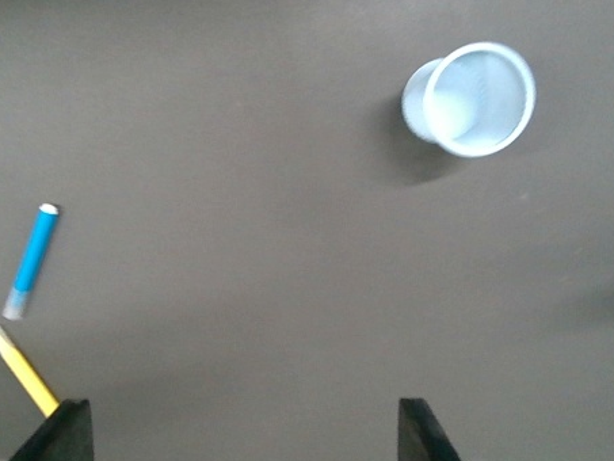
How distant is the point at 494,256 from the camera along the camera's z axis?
574 mm

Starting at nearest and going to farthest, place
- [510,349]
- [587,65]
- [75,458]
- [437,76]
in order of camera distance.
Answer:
[75,458] → [437,76] → [587,65] → [510,349]

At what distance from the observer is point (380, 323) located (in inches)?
22.85

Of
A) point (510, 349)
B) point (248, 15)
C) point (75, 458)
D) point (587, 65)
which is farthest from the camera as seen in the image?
point (510, 349)

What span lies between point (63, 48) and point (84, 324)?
0.289m

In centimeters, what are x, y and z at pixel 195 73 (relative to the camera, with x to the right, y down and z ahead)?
(-11.0, -15.5, 51.3)

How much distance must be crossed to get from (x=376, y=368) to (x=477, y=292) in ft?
0.455

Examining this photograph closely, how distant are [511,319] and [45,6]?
58.1cm

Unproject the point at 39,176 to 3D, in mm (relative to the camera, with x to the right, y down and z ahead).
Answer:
(-276, -55, 521)

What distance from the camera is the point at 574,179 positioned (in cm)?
56.4

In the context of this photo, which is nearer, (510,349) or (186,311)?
(186,311)

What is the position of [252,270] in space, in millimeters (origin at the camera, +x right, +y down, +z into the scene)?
(-59, 43, 558)

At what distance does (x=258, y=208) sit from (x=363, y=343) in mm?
191

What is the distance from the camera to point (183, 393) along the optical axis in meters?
0.581

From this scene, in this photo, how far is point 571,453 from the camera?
24.83 inches

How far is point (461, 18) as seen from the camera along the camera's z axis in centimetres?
52.2

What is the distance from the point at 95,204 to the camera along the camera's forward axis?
1.743 feet

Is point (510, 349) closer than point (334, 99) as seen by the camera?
No

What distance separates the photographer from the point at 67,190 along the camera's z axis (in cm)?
52.6

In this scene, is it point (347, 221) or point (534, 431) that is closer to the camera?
point (347, 221)

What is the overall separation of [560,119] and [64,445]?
0.554 m

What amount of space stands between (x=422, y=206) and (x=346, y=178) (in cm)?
8.6

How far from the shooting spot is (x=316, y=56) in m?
0.518
